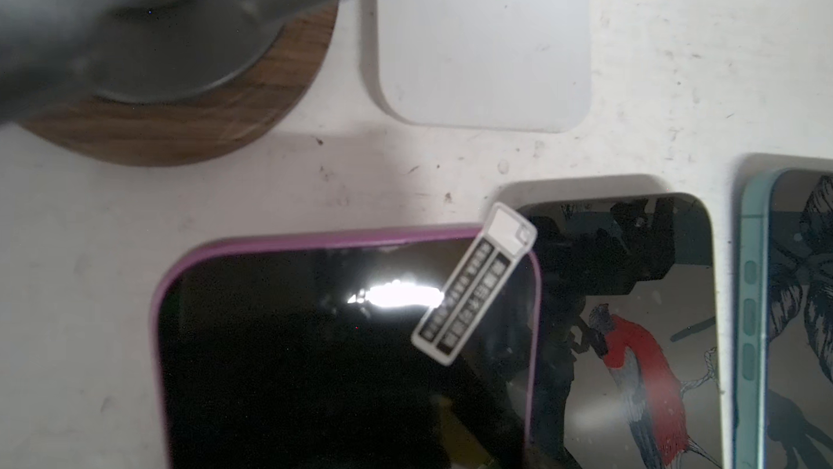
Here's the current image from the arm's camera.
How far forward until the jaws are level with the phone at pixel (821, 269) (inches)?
around 2 in
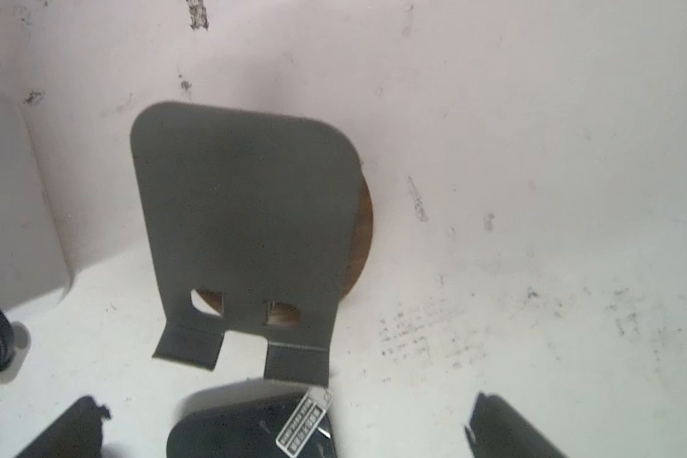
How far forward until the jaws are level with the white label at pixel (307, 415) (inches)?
around 2 in
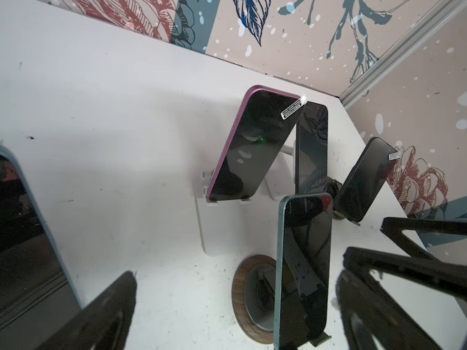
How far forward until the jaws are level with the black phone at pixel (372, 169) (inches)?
around 11 in
